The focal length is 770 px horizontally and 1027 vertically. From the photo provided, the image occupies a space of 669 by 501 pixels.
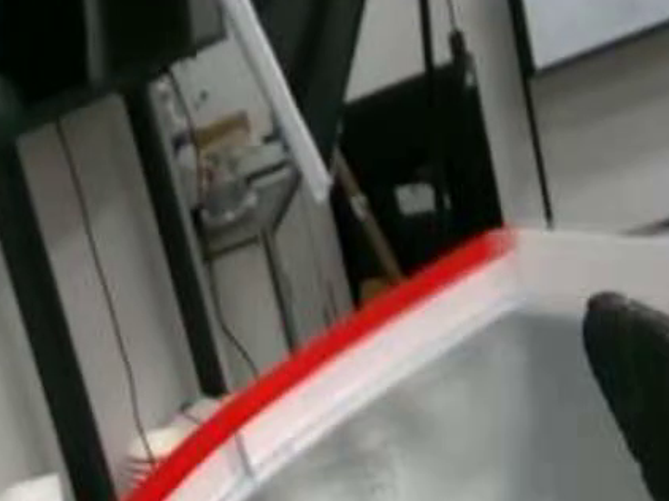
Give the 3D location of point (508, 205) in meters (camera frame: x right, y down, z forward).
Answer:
(0.556, -0.109, 2.678)

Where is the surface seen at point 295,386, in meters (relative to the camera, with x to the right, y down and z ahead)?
(-0.015, 0.037, 0.282)

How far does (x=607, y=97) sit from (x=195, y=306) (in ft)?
5.604

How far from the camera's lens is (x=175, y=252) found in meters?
1.398

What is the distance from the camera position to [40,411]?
0.973 m

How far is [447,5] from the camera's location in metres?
2.552

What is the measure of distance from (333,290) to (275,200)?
74.5 cm

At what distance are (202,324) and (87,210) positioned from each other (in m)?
0.336

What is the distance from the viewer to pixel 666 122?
264.7 centimetres

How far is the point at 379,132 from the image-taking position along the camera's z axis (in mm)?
2658

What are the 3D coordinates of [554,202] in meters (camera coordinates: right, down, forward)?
(0.712, -0.118, 2.725)

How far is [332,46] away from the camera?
1204mm

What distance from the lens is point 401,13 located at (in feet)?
8.420

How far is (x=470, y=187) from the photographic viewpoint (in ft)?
8.711

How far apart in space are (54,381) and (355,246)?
1905 millimetres

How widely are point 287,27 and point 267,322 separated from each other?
77.4cm

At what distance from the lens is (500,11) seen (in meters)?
2.542
